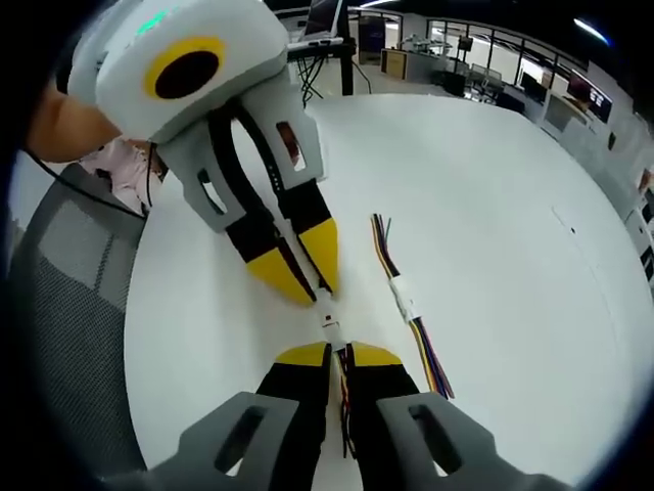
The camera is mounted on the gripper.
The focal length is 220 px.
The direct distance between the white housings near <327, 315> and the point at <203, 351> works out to 100mm.
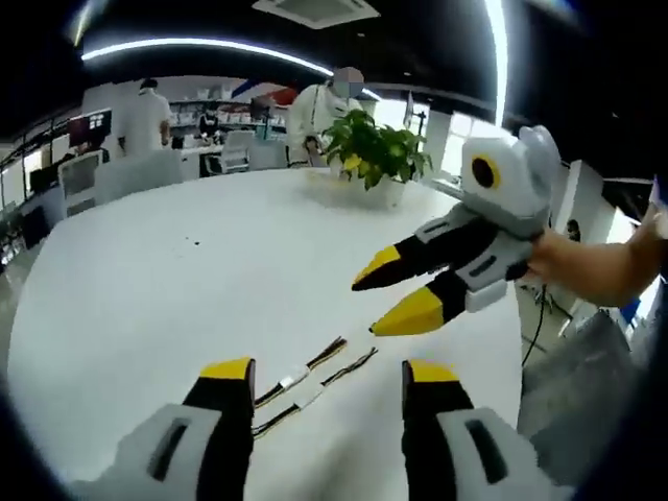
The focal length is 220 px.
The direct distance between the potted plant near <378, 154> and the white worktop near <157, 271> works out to 647mm.
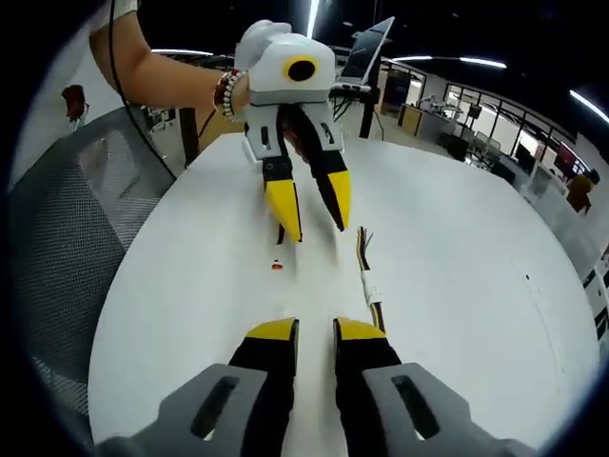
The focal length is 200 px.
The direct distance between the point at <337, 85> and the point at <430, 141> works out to 4243mm.
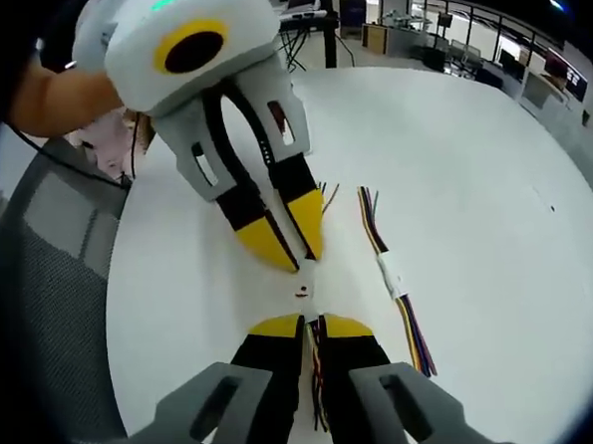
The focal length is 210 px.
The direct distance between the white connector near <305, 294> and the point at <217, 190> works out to 87mm.
